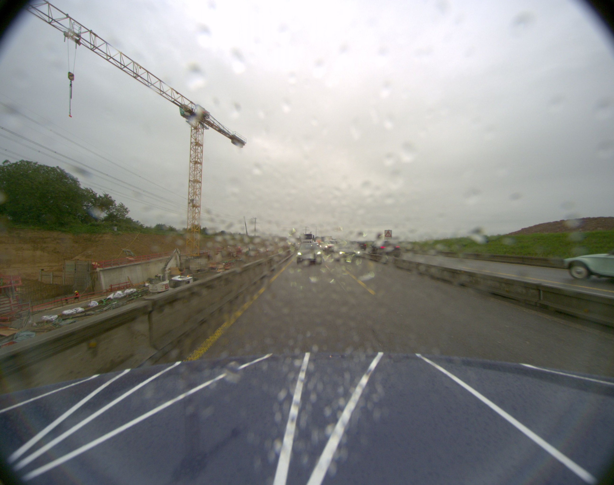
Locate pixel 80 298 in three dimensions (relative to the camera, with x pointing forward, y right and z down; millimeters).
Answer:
(30820, -32597, 7674)

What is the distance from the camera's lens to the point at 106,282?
35.9 metres

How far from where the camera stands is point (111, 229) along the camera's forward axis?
168ft

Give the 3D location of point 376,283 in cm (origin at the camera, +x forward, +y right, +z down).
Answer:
(833, 265, 148)

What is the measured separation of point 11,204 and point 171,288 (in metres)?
50.6

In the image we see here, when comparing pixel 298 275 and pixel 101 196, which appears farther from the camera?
pixel 101 196

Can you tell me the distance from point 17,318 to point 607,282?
47138 mm

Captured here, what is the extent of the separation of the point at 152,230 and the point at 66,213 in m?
22.0

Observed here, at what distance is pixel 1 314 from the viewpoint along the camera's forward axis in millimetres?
22730

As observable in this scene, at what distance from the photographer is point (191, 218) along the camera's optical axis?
142ft

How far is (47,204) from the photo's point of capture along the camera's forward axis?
4806cm

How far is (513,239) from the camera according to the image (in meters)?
22.6

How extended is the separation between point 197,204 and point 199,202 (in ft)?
2.48

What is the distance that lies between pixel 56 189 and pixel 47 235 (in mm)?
10994

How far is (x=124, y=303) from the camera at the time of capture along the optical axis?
1109 inches

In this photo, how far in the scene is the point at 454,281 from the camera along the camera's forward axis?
7.45 m

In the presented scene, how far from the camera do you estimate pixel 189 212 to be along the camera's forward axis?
42706mm

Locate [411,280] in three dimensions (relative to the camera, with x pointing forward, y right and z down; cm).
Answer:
(870, 416, 146)

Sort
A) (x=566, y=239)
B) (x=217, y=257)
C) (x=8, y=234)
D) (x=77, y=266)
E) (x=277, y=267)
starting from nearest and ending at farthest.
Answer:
(x=277, y=267) < (x=566, y=239) < (x=77, y=266) < (x=8, y=234) < (x=217, y=257)

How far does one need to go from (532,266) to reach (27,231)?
74.3 metres

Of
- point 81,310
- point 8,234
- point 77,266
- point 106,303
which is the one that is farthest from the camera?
point 8,234

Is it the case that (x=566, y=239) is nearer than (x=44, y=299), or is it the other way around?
(x=566, y=239)

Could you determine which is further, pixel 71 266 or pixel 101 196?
pixel 101 196
